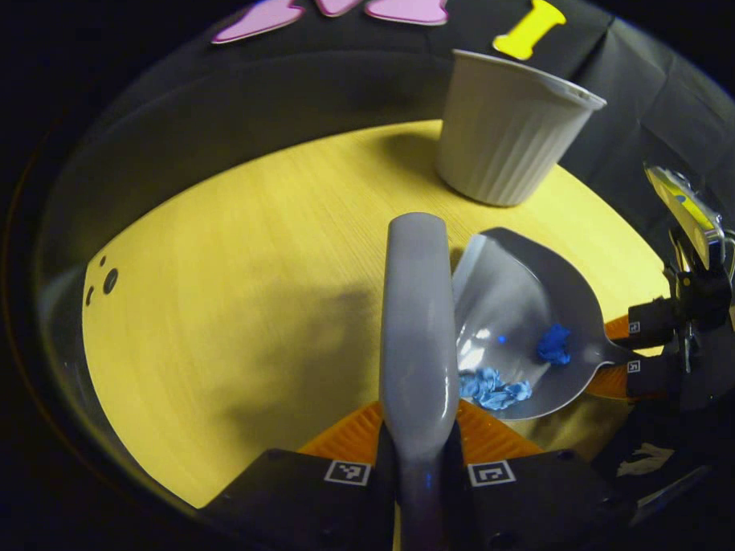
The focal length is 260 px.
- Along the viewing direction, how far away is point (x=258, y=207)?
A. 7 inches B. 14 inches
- B.
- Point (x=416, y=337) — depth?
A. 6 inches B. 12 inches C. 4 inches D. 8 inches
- C.
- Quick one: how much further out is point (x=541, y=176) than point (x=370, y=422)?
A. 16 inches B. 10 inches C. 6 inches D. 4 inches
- C.
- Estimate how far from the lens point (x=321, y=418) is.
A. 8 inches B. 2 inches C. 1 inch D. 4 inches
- A.
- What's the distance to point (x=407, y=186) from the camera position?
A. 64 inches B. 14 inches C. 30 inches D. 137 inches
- B.
